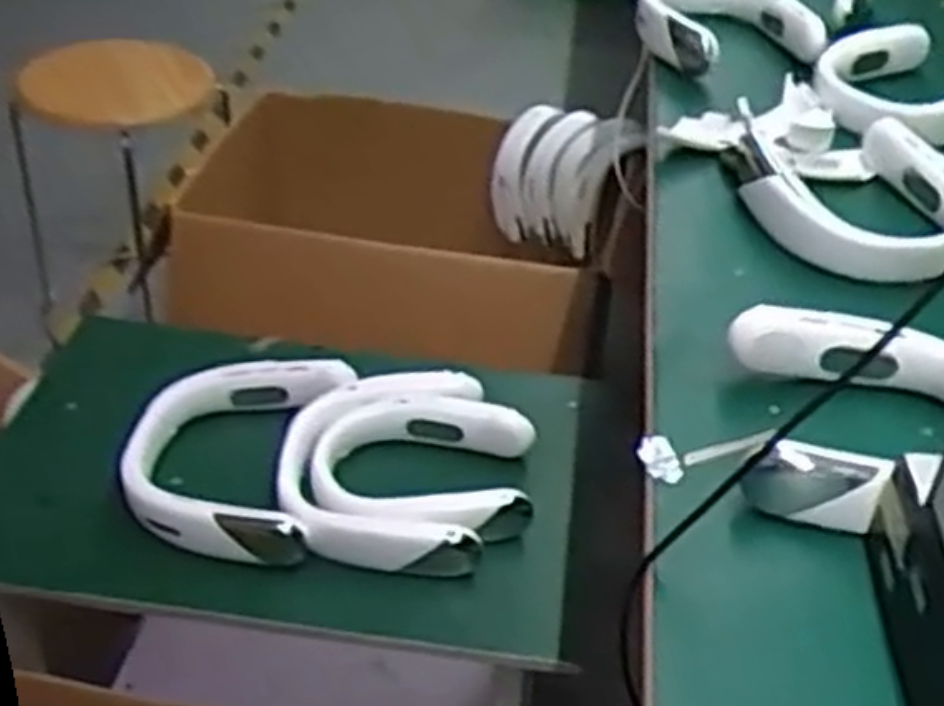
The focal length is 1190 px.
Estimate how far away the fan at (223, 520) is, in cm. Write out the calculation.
Endpoints: (130, 511), (354, 370)
Actual size ≈ 25.4 cm
Apparent size = sqrt((354 - 130)^2 + (511 - 370)^2) = 265 px
Distance from the camera = focal length * actual size / apparent size = 1190 * 25.4 / 265 = 114.1 cm
